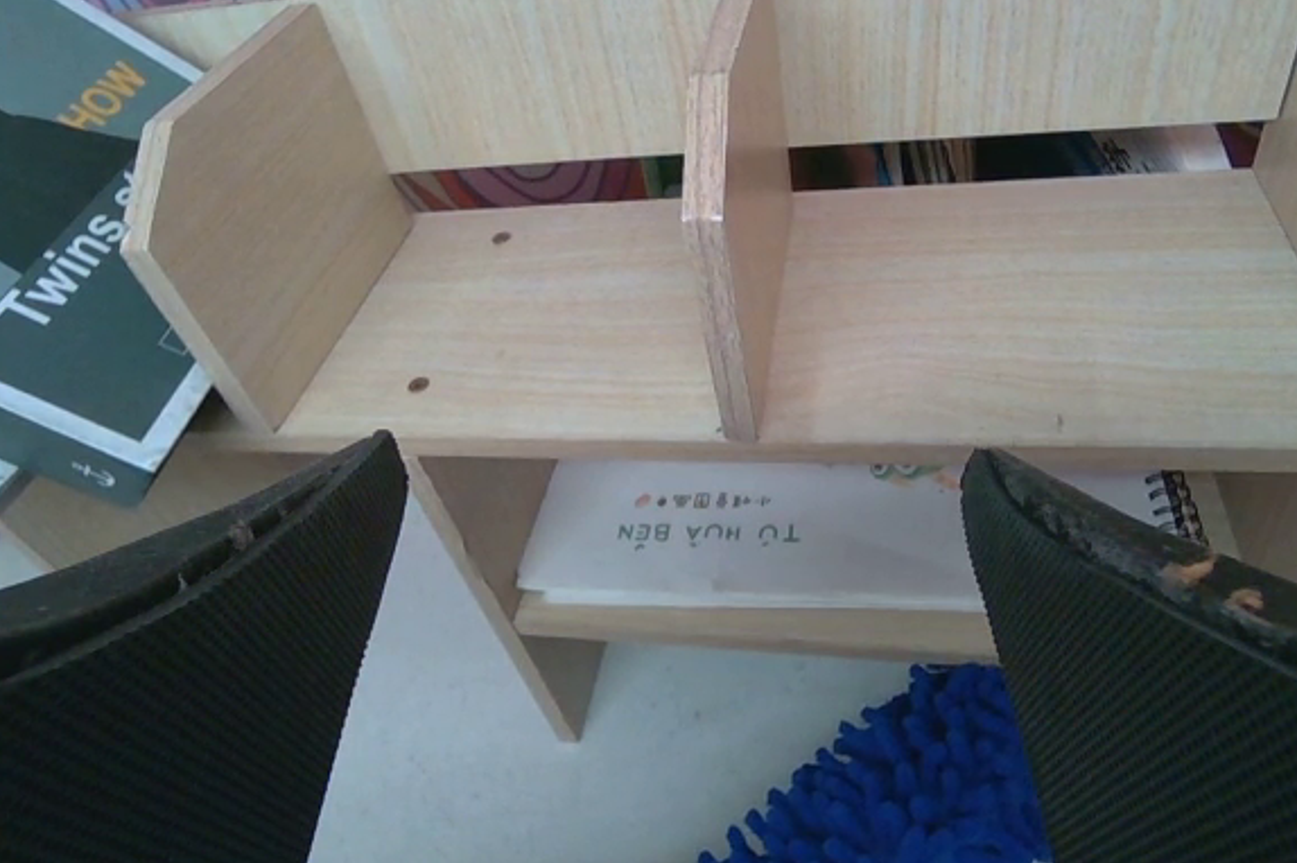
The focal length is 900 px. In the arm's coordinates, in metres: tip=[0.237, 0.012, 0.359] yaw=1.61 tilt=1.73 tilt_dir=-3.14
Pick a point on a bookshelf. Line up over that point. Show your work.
Bookshelf: pixel (1214, 324)
Spot straight below the gripper: (760, 753)
Offset right in the image ≈ 0.158 m
Offset up in the image ≈ 0.128 m
Image right, in the arm's axes = (cos(yaw), sin(yaw)) = (cos(1.61), sin(1.61)) = (-0.039, 0.999)
Image up, in the arm's axes = (-sin(yaw), cos(yaw)) = (-0.999, -0.039)
Move = offset right · image right + offset up · image up = 0.158 · (-0.039, 0.999) + 0.128 · (-0.999, -0.039) = (-0.134, 0.153) m
New position = tip + move = (0.237, 0.012) + (-0.134, 0.153) = (0.103, 0.165) m
Distance to move = √((-0.134)² + 0.153²) = 0.203 m
Already lined up (within 0.02 m)? 0.203 ≥ 0.02, so no
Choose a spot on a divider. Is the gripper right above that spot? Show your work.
Divider: pixel (735, 161)
Spot straight below the gripper: (760, 753)
Offset right in the image ≈ 0.012 m, ignoring height (the point only appears left of the landing spot because of the viewpoint)
Offset up in the image ≈ 0.124 m
Image right, in the arm's axes = (cos(yaw), sin(yaw)) = (cos(1.61), sin(1.61)) = (-0.039, 0.999)
Image up, in the arm's axes = (-sin(yaw), cos(yaw)) = (-0.999, -0.039)
Move = offset right · image right + offset up · image up = 0.012 · (-0.039, 0.999) + 0.124 · (-0.999, -0.039) = (-0.124, 0.007) m
New position = tip + move = (0.237, 0.012) + (-0.124, 0.007) = (0.113, 0.019) m
Distance to move = √((-0.124)² + 0.007²) = 0.124 m
Lined up (within 0.02 m)? 0.124 ≥ 0.02, so no
